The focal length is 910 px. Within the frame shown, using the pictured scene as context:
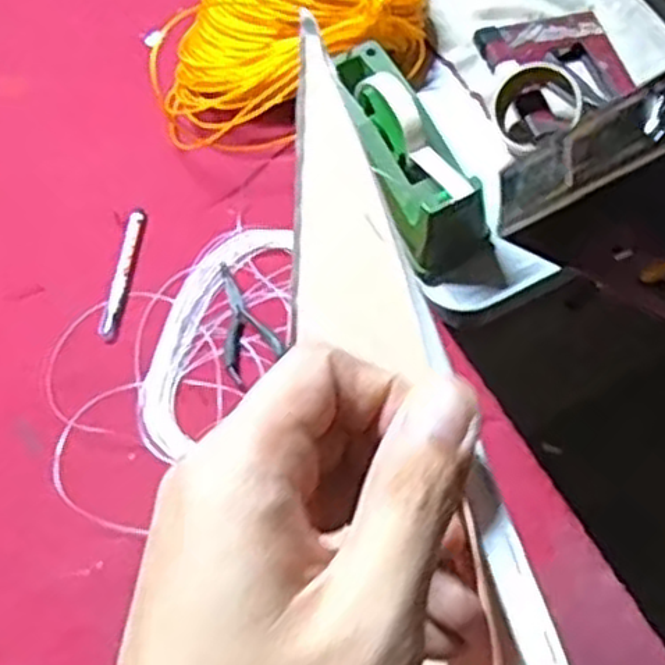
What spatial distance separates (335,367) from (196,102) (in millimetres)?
713

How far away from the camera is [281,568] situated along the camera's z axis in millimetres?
199

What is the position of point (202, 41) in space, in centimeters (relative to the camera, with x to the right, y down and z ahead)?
(-12.9, -28.9, 90.1)

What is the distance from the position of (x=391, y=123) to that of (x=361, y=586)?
61.5 centimetres

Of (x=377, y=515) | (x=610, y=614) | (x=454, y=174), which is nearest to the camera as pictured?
(x=377, y=515)

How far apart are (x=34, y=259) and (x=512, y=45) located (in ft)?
1.667

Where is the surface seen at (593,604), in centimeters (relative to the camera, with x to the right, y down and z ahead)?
(18.6, 19.4, 65.1)

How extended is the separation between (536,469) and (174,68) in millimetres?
533

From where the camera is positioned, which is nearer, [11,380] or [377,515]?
[377,515]

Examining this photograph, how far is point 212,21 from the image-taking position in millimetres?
896

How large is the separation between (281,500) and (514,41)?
0.797 m

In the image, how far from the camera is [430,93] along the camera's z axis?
904 mm

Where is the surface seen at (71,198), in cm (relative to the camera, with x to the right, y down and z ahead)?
(-24.8, -12.8, 87.6)

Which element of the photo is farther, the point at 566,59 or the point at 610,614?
the point at 566,59

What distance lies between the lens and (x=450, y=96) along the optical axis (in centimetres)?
90.6

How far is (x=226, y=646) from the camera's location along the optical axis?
19.2cm

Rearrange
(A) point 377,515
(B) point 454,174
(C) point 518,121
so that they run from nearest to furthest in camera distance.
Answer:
(A) point 377,515 → (B) point 454,174 → (C) point 518,121

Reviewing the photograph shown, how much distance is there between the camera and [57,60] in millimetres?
961

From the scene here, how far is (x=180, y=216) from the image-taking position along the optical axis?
852 mm

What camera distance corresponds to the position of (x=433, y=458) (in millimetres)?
210

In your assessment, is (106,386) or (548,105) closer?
(106,386)

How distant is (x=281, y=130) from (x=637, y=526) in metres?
0.880

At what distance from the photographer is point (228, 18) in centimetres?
88.7
